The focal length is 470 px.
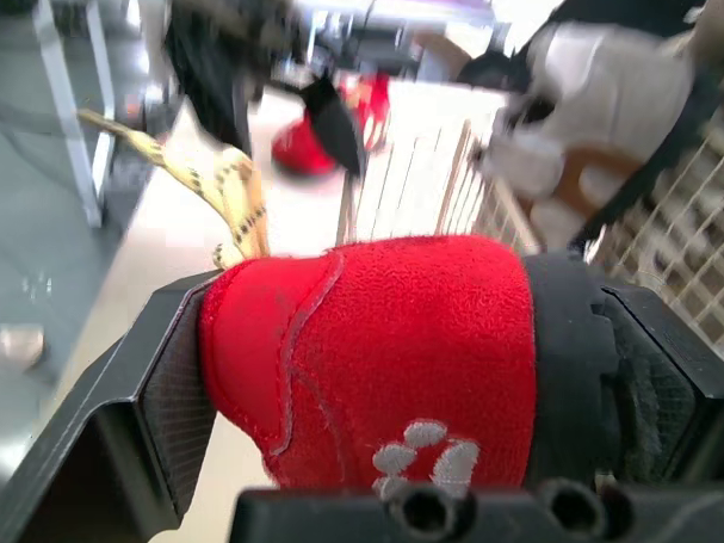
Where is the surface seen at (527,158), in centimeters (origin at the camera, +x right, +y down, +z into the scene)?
(6.7, -4.6, 18.9)

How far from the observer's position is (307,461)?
0.074m

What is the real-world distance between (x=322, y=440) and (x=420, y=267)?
0.031m

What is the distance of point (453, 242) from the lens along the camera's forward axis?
0.082 meters

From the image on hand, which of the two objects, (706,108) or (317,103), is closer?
(706,108)

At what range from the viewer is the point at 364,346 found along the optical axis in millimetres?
71

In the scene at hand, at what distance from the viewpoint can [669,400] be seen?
66 millimetres

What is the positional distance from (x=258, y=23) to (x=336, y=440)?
21.2cm

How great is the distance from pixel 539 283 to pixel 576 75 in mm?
131

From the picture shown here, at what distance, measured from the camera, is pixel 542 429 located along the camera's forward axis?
0.069 meters

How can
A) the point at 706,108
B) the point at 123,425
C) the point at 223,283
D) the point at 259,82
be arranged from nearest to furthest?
the point at 123,425 < the point at 223,283 < the point at 706,108 < the point at 259,82

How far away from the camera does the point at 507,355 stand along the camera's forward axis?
0.068 metres

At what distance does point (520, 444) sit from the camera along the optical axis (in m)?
0.069

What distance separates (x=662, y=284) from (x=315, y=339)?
205 mm

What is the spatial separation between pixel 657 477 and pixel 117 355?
80 mm

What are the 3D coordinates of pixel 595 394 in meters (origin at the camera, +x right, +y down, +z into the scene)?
(0.034, 0.018, 0.068)

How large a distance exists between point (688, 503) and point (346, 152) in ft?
0.733

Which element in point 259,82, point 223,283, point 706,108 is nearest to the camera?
point 223,283

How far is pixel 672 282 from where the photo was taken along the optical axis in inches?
8.32

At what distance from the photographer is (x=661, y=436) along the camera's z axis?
0.066 metres

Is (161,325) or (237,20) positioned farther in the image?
(237,20)

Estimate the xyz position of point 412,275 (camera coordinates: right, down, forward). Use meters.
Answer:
(0.008, 0.000, 0.075)

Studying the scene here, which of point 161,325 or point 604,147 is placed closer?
point 161,325
